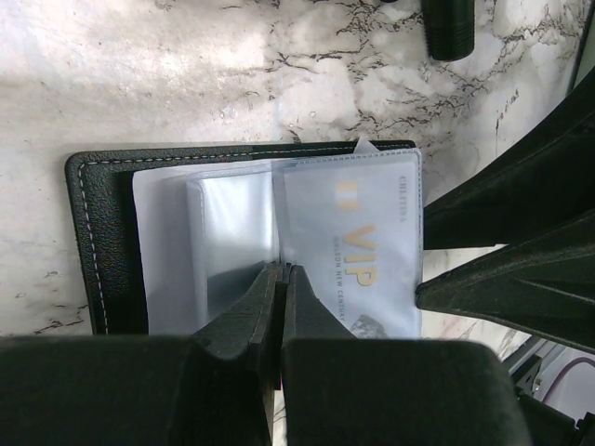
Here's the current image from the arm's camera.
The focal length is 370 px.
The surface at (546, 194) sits 0.16m from the camera.
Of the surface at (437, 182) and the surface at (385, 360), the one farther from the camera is the surface at (437, 182).
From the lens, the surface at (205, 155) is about 0.12m away.
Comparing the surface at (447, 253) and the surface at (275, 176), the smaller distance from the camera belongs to the surface at (275, 176).
